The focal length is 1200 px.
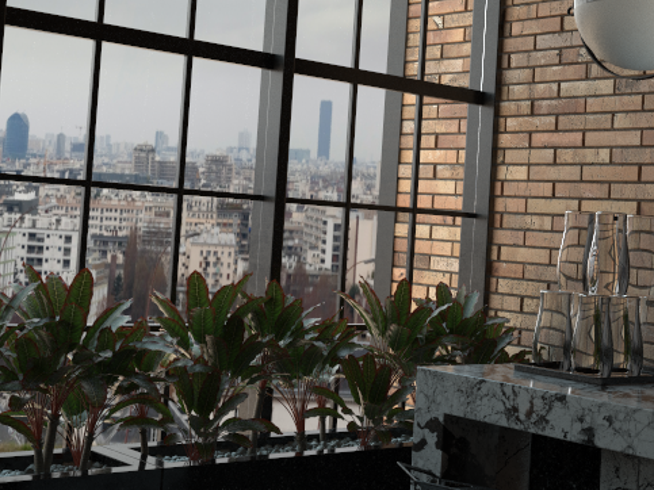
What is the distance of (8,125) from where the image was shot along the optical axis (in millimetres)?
3973

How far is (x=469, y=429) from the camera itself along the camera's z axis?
305 cm

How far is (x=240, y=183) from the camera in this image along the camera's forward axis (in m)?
4.62

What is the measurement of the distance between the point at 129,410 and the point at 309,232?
1043mm

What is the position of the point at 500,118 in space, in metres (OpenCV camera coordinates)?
(0.78, -0.57, 5.43)

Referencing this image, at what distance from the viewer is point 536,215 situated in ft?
17.3

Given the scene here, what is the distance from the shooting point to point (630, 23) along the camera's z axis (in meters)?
2.87

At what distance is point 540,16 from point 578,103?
1.50 ft

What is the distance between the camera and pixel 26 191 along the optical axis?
403 cm

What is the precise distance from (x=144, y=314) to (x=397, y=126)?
4.79 feet

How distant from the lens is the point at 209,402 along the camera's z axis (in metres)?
3.94

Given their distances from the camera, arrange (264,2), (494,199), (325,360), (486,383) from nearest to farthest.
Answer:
(486,383), (325,360), (264,2), (494,199)

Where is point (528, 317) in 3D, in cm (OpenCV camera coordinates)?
(87, 31, 528)

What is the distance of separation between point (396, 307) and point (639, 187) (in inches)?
45.6

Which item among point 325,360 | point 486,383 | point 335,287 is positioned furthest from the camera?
point 335,287

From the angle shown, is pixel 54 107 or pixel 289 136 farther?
pixel 289 136

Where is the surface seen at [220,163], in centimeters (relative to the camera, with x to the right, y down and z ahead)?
(-41, -31, 455)

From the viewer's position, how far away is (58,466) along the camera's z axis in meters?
3.83

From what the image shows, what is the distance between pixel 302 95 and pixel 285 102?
7.1 inches

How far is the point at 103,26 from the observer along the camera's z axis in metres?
4.17

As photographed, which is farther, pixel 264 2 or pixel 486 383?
pixel 264 2

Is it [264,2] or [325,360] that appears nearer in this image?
[325,360]

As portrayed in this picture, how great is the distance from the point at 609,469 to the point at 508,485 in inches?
12.5
